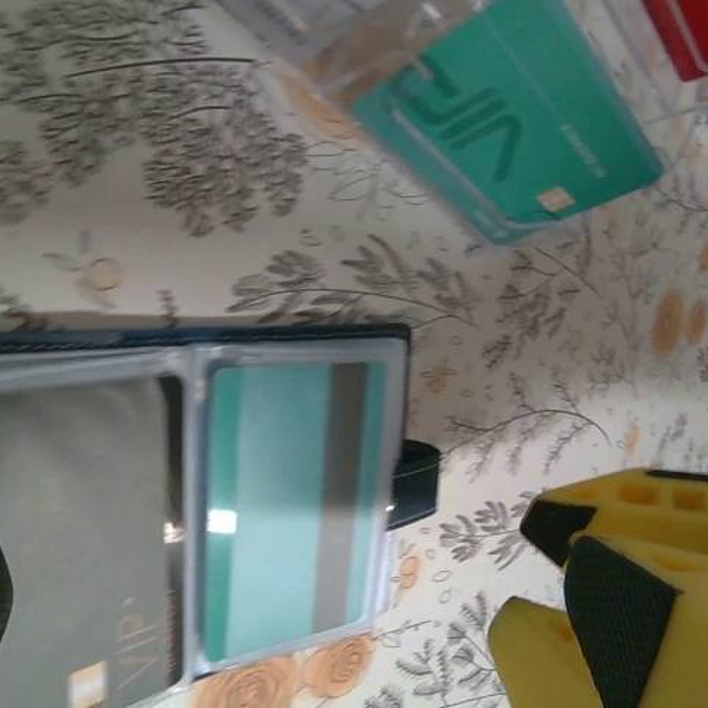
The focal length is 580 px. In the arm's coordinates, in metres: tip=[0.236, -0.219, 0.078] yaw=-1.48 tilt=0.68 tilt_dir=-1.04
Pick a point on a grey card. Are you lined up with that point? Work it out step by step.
Grey card: pixel (42, 502)
Spot straight below the gripper: (148, 466)
Gap right in the image ≈ -0.024 m
Gap up in the image ≈ -0.003 m
Image right, in the arm's axes = (cos(yaw), sin(yaw)) = (cos(-1.48), sin(-1.48)) = (0.091, -0.996)
Image up, in the arm's axes = (-sin(yaw), cos(yaw)) = (0.996, 0.091)
Move = gap right · image right + gap up · image up = -0.024 · (0.091, -0.996) + (-0.003) · (0.996, 0.091) = (-0.005, 0.024) m
Goal = tip + move = (0.236, -0.219) + (-0.005, 0.024) = (0.231, -0.195) m
Length of the move = √((-0.005)² + 0.024²) = 0.025 m
Lined up (within 0.02 m)? 0.025 ≥ 0.02, so no
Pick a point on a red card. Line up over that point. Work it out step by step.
Red card: pixel (696, 30)
Spot straight below the gripper: (148, 466)
Gap right in the image ≈ 0.152 m
Gap up in the image ≈ 0.111 m
Image right, in the arm's axes = (cos(yaw), sin(yaw)) = (cos(-1.48), sin(-1.48)) = (0.091, -0.996)
Image up, in the arm's axes = (-sin(yaw), cos(yaw)) = (0.996, 0.091)
Move = gap right · image right + gap up · image up = 0.152 · (0.091, -0.996) + 0.111 · (0.996, 0.091) = (0.124, -0.141) m
Goal = tip + move = (0.236, -0.219) + (0.124, -0.141) = (0.360, -0.360) m
Length of the move = √(0.124² + (-0.141)²) = 0.188 m
Lined up before the move (within 0.02 m)? 0.188 ≥ 0.02, so no
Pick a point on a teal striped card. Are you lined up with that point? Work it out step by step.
Teal striped card: pixel (278, 502)
Spot straight below the gripper: (148, 466)
Gap right in the image ≈ 0.037 m
Gap up in the image ≈ -0.019 m
Image right, in the arm's axes = (cos(yaw), sin(yaw)) = (cos(-1.48), sin(-1.48)) = (0.091, -0.996)
Image up, in the arm's axes = (-sin(yaw), cos(yaw)) = (0.996, 0.091)
Move = gap right · image right + gap up · image up = 0.037 · (0.091, -0.996) + (-0.019) · (0.996, 0.091) = (-0.016, -0.039) m
Goal = tip + move = (0.236, -0.219) + (-0.016, -0.039) = (0.220, -0.258) m
Length of the move = √((-0.016)² + (-0.039)²) = 0.042 m
Lined up (within 0.02 m)? 0.042 ≥ 0.02, so no
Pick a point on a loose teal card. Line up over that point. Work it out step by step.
Loose teal card: pixel (506, 133)
Spot straight below the gripper: (148, 466)
Gap right in the image ≈ 0.099 m
Gap up in the image ≈ 0.081 m
Image right, in the arm's axes = (cos(yaw), sin(yaw)) = (cos(-1.48), sin(-1.48)) = (0.091, -0.996)
Image up, in the arm's axes = (-sin(yaw), cos(yaw)) = (0.996, 0.091)
Move = gap right · image right + gap up · image up = 0.099 · (0.091, -0.996) + 0.081 · (0.996, 0.091) = (0.090, -0.091) m
Goal = tip + move = (0.236, -0.219) + (0.090, -0.091) = (0.326, -0.310) m
Length of the move = √(0.090² + (-0.091)²) = 0.128 m
Lined up before the move (within 0.02 m)? 0.128 ≥ 0.02, so no
